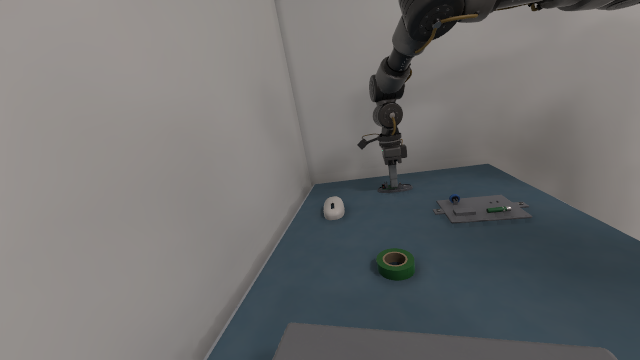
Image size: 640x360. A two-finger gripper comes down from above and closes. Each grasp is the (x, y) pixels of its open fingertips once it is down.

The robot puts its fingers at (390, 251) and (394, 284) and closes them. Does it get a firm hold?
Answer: Yes

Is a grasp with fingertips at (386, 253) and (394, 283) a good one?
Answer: Yes

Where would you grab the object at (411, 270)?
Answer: [[371, 266], [421, 266]]

